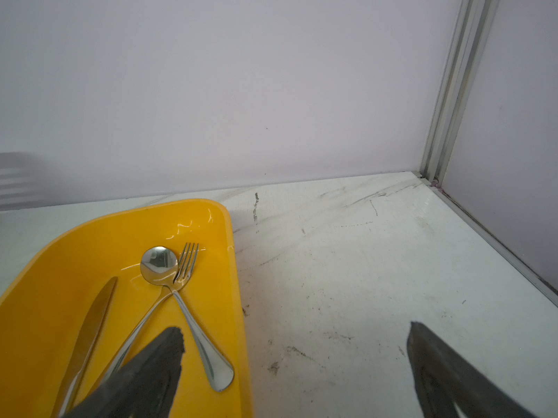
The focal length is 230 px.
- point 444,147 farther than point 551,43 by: 16 centimetres
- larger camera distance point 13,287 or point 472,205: point 472,205
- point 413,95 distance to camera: 37 centimetres
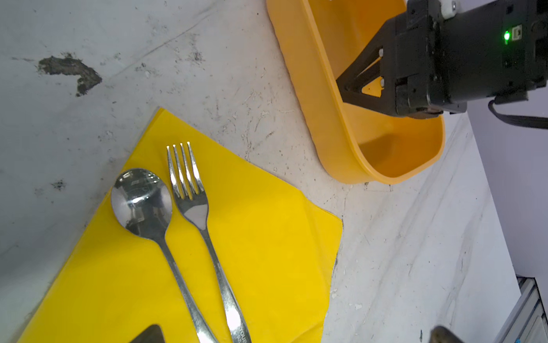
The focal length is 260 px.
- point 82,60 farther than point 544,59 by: 6 centimetres
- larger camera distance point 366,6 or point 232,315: point 366,6
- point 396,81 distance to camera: 18 centimetres
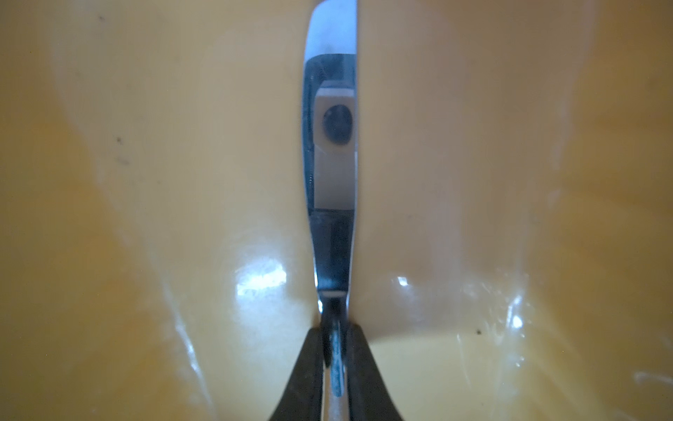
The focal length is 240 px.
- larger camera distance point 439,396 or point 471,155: point 439,396
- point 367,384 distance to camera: 6 centimetres
